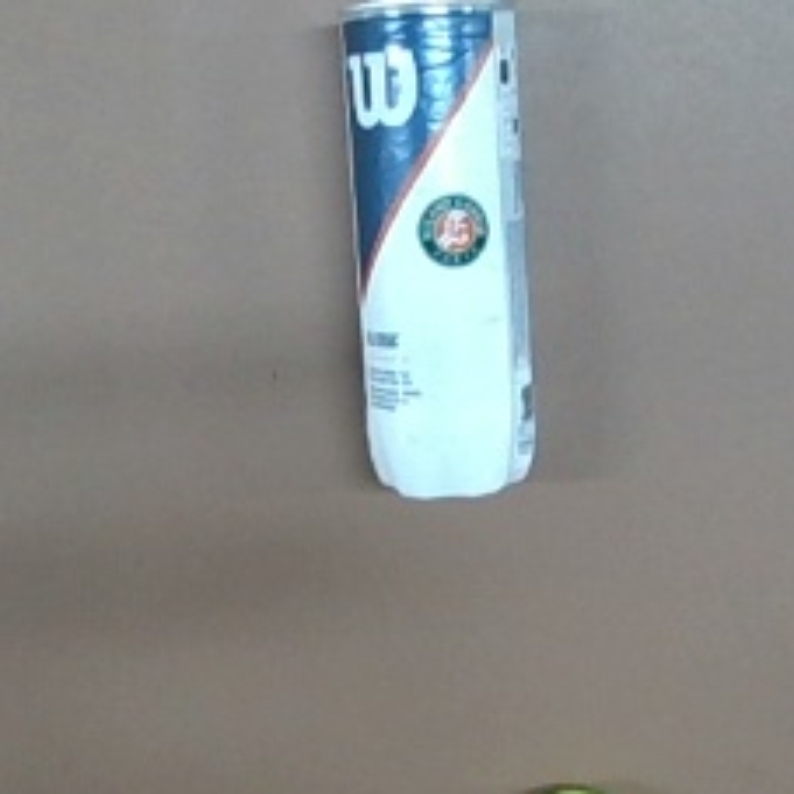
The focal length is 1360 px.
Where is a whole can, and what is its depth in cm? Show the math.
Location: (431, 82)
Edge pixels: (356, 249), (524, 241)
Size in the image = √((524 − 356)² + (249 − 241)²) = 168 px
Real size ≈ 7.1 cm
Distance from the camera = focal length × real size / size in the image = 1360 × 7.1 / 168 = 57.5 cm
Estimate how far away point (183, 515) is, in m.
0.661
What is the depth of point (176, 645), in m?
0.674
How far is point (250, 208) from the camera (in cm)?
63.2
